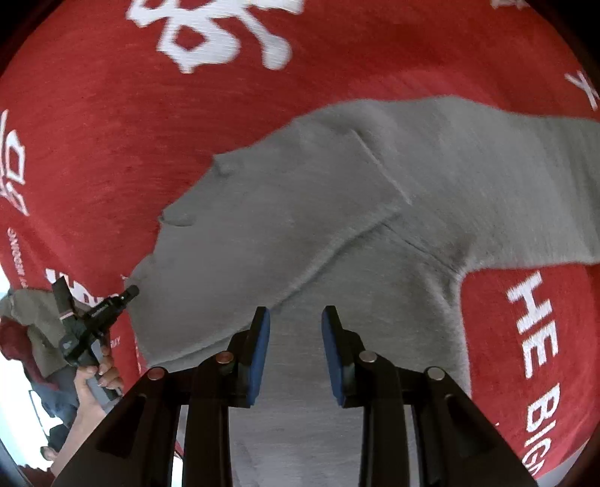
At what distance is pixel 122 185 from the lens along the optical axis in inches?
8.66

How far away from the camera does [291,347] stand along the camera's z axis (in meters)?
0.154

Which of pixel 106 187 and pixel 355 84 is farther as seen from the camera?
pixel 106 187

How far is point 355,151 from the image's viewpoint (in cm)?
14.9

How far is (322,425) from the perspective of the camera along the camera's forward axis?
12.9 cm

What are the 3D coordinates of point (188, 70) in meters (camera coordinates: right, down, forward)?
(-0.090, -0.157, 0.133)

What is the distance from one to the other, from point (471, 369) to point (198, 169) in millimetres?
313

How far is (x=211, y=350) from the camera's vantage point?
0.202 metres

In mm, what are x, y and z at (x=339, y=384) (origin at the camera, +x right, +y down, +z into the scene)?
(15, 45, 70)

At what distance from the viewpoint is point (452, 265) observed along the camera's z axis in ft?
0.344

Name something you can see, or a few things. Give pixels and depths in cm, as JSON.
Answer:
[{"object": "small grey garment", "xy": [319, 209], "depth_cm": 16.0}, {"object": "red cloth", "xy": [112, 149], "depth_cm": 17.4}]

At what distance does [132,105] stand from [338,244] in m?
0.226

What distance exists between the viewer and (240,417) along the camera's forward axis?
0.167m

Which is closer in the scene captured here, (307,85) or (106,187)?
(307,85)

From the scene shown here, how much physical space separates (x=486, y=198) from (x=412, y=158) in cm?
5.5

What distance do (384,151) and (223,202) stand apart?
0.557 feet

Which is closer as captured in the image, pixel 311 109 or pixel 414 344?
pixel 414 344

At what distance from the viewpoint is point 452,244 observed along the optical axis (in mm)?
107
